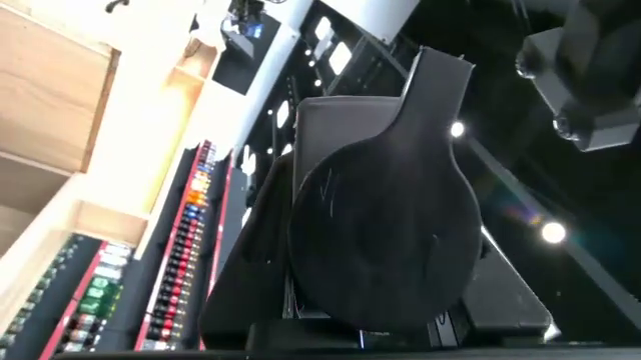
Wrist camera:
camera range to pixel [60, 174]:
27.1 inches
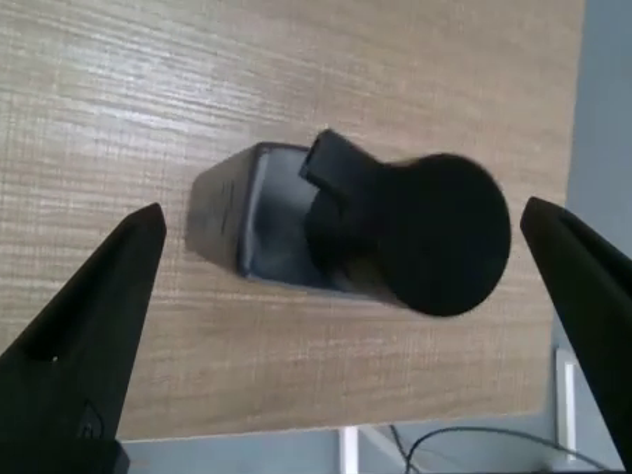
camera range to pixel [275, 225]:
4.1 inches
